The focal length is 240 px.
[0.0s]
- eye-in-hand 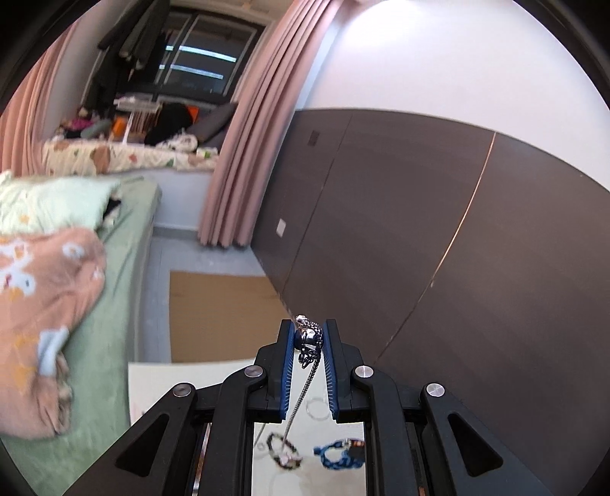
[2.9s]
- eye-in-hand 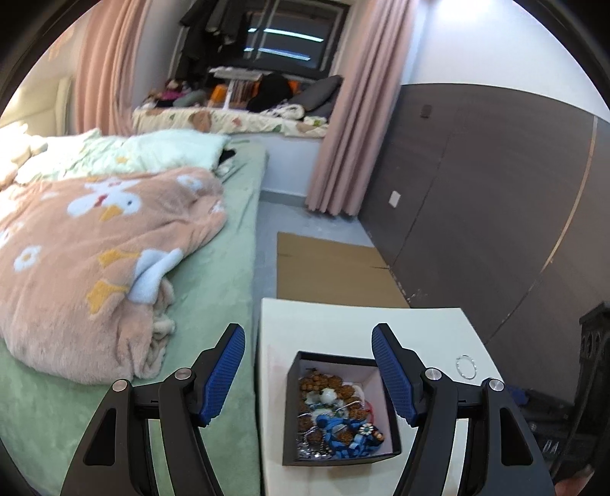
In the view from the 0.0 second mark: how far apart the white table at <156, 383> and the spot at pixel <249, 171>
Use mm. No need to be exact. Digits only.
1450
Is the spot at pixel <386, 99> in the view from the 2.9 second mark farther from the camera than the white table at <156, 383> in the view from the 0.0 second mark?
yes
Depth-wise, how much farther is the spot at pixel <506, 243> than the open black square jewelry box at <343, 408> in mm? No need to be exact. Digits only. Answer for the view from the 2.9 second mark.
378
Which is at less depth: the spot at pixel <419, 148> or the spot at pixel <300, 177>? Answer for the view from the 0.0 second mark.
spot at pixel <419, 148>
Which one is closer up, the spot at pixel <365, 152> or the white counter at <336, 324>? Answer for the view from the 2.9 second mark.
white counter at <336, 324>
